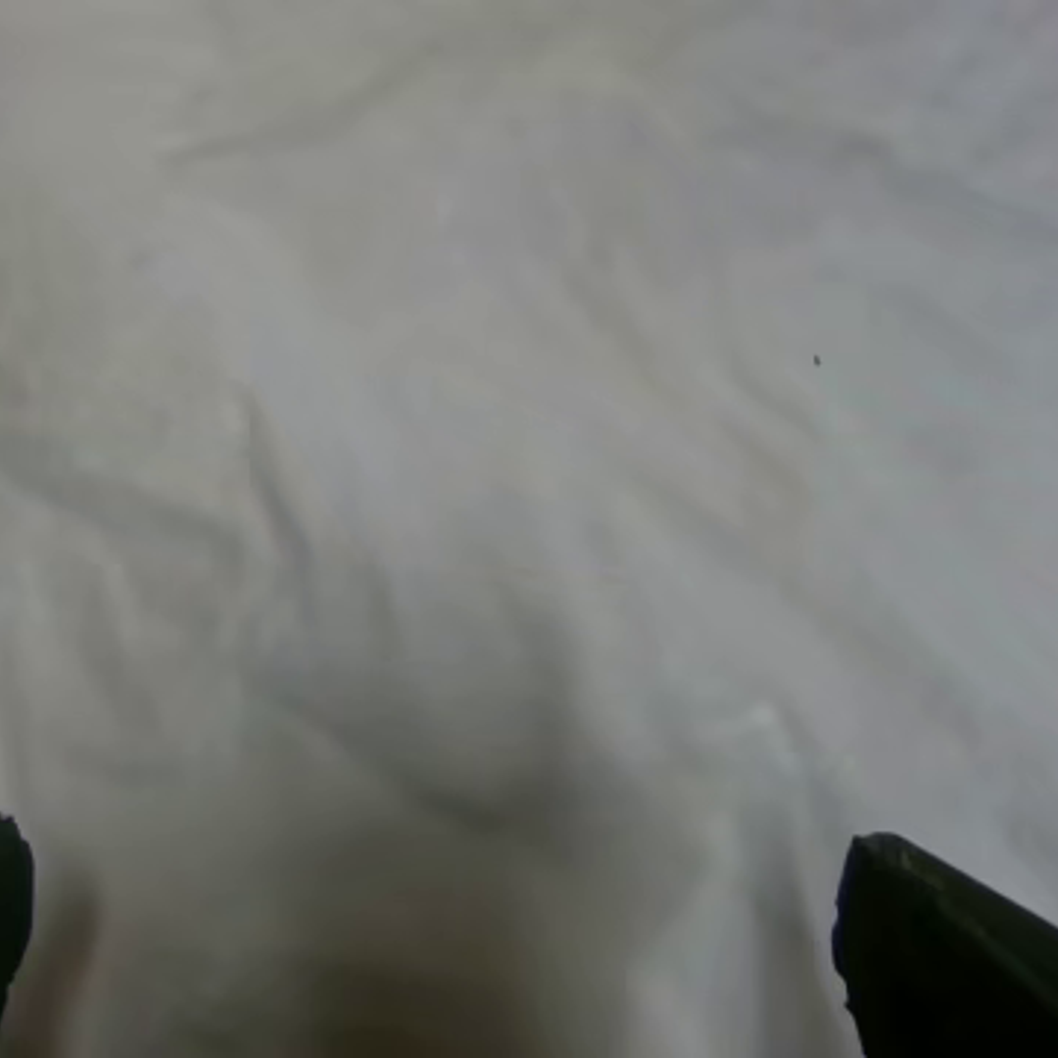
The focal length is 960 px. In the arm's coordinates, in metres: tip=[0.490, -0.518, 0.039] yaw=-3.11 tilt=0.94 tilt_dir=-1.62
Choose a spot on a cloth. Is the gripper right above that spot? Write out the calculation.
Cloth: at (486, 459)
Going straight down, the gripper lands at: (401, 908)
Offset right in the image ≈ 0.012 m
Offset up in the image ≈ 0.070 m
Image right, in the arm's axes = (cos(yaw), sin(yaw)) = (cos(-3.11), sin(-3.11)) = (-1.000, -0.032)
Image up, in the arm's axes = (-sin(yaw), cos(yaw)) = (0.032, -1.000)
Move = offset right × image right + offset up × image up = 0.012 × (-1.000, -0.032) + 0.070 × (0.032, -1.000) = (-0.010, -0.070) m
Target = tip + move = (0.490, -0.518) + (-0.010, -0.070) = (0.480, -0.588) m
Distance to move = √((-0.010)² + (-0.070)²) = 0.071 m
Lined up (within 0.02 m)? 0.071 ≥ 0.02, so no
